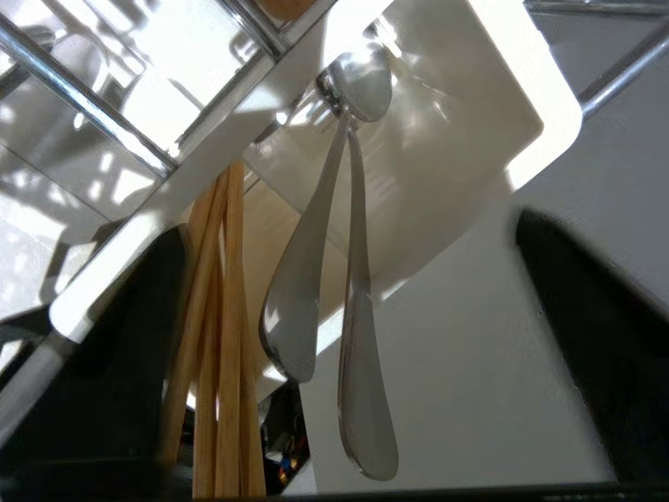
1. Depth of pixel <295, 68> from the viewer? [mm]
~117 millimeters
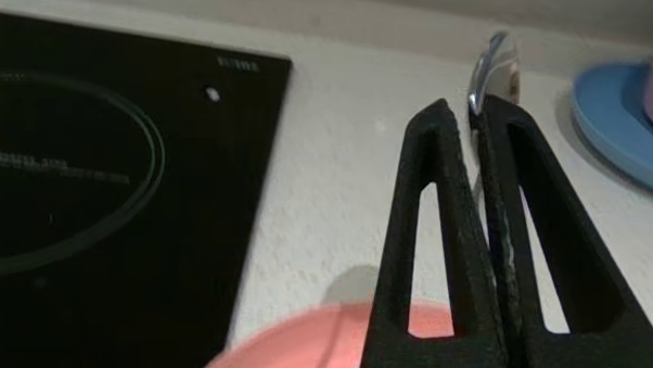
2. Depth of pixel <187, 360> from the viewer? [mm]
~334 millimeters
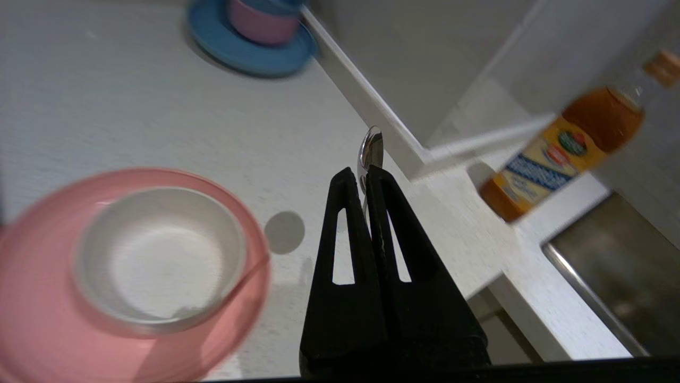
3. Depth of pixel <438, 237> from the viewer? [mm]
~448 millimeters
